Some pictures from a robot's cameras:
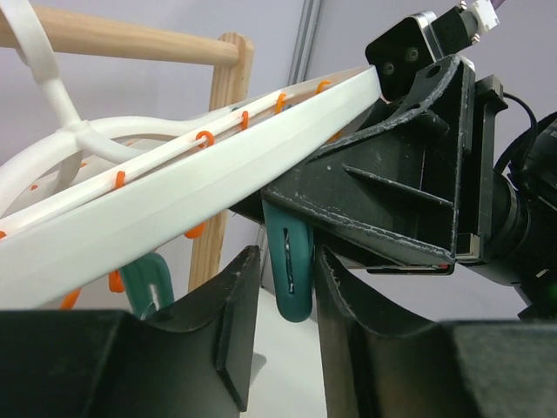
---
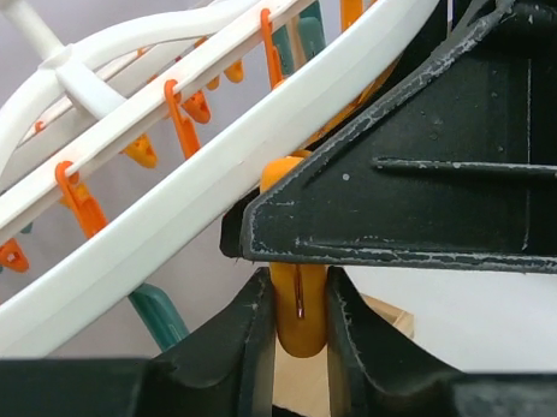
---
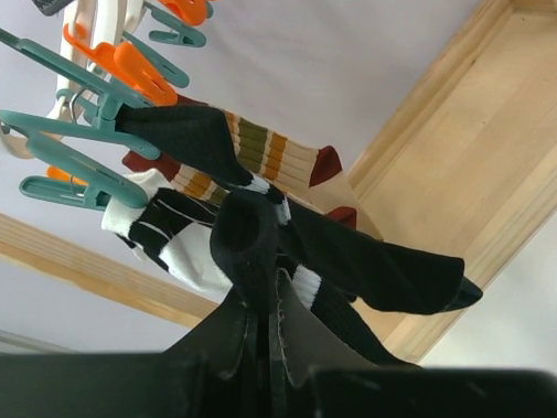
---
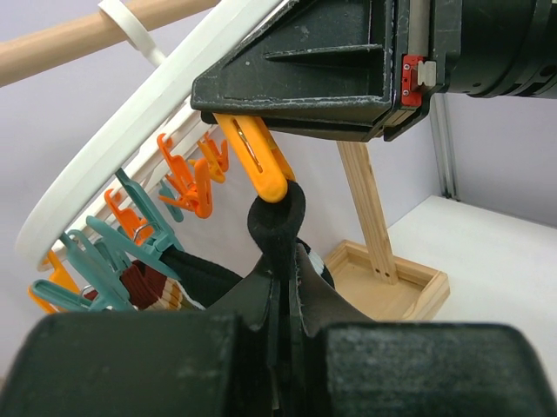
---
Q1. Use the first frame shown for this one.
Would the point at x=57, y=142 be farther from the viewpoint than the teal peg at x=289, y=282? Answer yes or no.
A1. Yes.

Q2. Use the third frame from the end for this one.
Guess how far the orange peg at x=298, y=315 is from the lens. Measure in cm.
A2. 12.6 cm.

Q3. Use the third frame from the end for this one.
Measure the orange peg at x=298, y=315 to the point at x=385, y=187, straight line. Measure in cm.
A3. 4.2 cm.

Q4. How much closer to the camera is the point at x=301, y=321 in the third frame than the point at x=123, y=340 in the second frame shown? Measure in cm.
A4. 55.4 cm.

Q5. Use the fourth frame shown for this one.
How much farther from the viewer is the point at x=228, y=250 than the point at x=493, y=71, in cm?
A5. 49.0 cm.

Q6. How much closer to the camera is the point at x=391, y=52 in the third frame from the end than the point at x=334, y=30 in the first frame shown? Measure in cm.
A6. 52.1 cm.

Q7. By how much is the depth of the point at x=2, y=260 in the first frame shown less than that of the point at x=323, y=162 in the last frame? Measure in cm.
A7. 59.4 cm.

